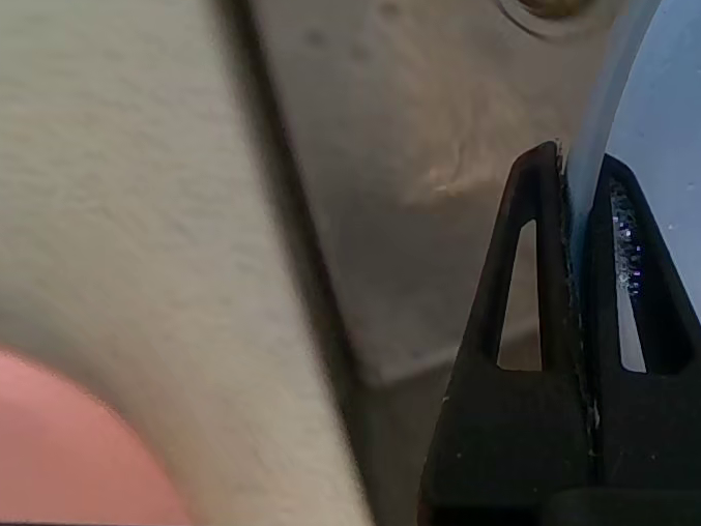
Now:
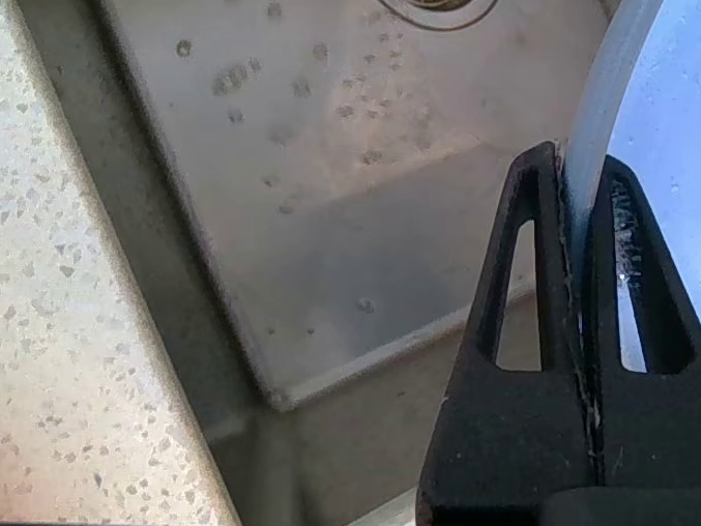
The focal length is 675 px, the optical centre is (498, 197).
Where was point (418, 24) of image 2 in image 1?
[531, 32]
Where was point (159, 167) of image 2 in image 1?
[283, 150]
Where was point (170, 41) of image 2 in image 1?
[301, 31]
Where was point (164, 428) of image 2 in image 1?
[312, 413]
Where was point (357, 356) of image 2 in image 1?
[443, 344]
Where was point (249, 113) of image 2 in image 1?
[367, 106]
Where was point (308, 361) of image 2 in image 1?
[398, 344]
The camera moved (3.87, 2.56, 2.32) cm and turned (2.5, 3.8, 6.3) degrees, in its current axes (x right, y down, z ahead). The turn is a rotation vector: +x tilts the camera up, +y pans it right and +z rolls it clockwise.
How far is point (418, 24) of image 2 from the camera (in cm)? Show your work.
In image 1: (531, 32)
Lens distortion: small
Without the rotation = (531, 32) rotated by (-2.5, -3.8, -6.3) degrees = (470, 63)
Parallax in x = 470 − 418 = 52 px
Pixels from centre = 470 − 498 = -28 px
Depth = (focal length × move right − pixels from centre × move ahead) / parallax = (675 × 3.87 − (-28) × 2.32) / 52 = (2612.25 − (-64.96)) / 52 = 2677.21 / 52 = 51.5 cm
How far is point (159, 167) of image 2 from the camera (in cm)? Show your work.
In image 1: (283, 150)
Lens distortion: small
Without the rotation = (283, 150) rotated by (-2.5, -3.8, -6.3) degrees = (231, 206)
Parallax in x = 231 − 159 = 72 px
Pixels from centre = 231 − 498 = -267 px
Depth = (focal length × move right − pixels from centre × move ahead) / parallax = (675 × 3.87 − (-267) × 2.32) / 72 = (2612.25 − (-619.44)) / 72 = 3231.69 / 72 = 44.9 cm
